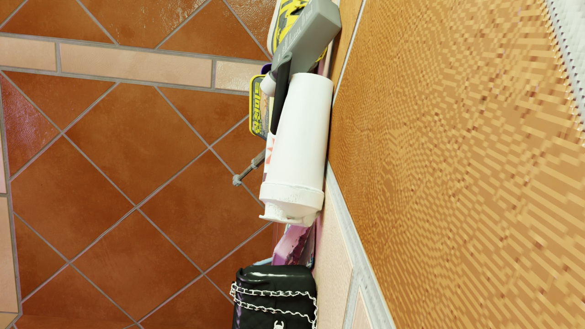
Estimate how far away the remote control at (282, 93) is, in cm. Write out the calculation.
Edge pixels: (286, 54), (276, 133)
Real size across the view ≈ 12.4 cm
Size in pixels = √((286 − 276)² + (133 − 54)²) = 80 px
Focal length ≈ 420 px
Depth = focal length × real size ÷ size in pixels = 420 × 12.4 ÷ 80 = 65.1 cm
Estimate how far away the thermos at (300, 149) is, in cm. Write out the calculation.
Edge pixels: (310, 72), (286, 223)
Real size across the view ≈ 22.9 cm
Size in pixels = √((310 − 286)² + (223 − 72)²) = 153 px
Depth = focal length × real size ÷ size in pixels = 420 × 22.9 ÷ 153 = 62.9 cm
